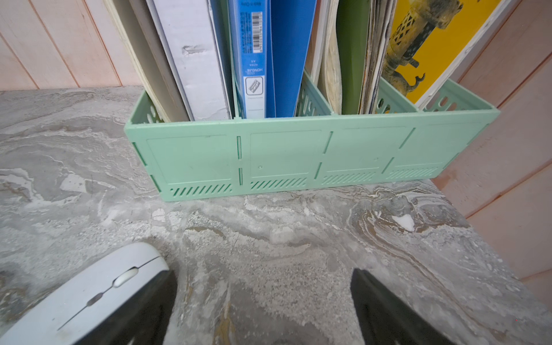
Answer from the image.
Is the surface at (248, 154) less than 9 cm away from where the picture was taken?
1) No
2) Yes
1
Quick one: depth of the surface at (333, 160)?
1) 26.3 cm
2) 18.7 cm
2
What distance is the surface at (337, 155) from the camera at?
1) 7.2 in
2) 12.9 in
1
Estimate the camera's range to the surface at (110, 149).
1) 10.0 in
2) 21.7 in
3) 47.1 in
1
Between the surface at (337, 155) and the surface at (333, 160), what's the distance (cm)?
0.5 cm.
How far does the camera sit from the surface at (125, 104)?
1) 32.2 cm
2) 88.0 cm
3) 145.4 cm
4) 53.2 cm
1
